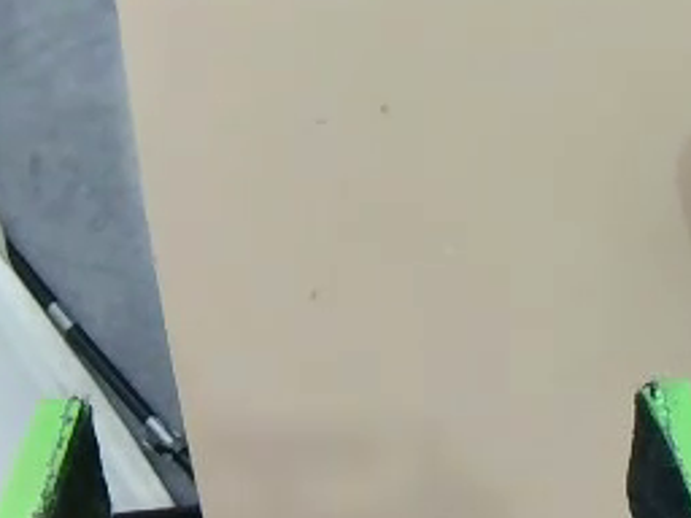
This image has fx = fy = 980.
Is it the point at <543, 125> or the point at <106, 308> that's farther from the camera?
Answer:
The point at <106, 308>.
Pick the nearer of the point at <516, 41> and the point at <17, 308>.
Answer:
The point at <516, 41>.
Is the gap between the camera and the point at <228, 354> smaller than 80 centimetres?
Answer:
Yes.
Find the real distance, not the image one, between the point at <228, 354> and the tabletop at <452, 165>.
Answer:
13.9 centimetres.
